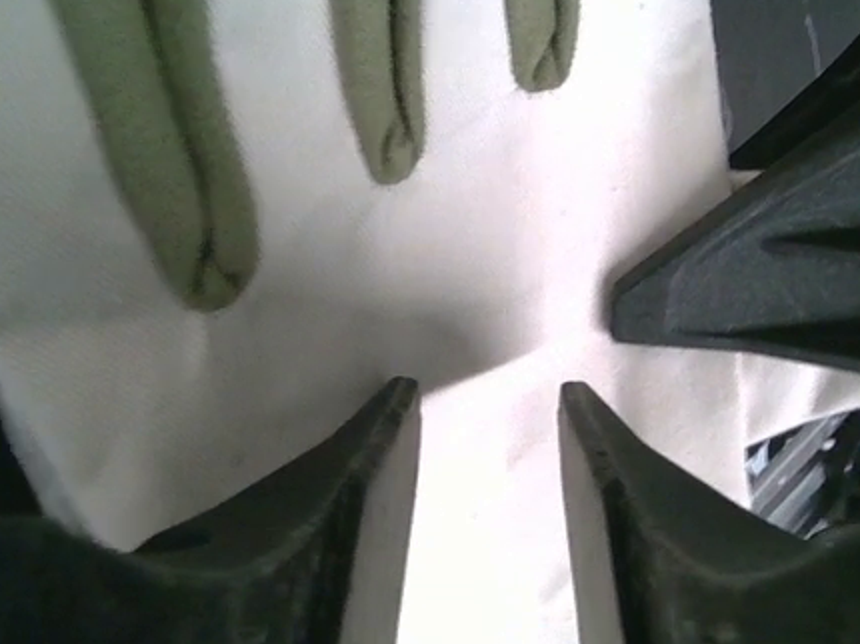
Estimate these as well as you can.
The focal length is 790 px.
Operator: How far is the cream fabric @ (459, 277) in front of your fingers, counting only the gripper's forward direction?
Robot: around 1.7 centimetres
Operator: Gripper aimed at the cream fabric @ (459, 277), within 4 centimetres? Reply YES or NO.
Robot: YES
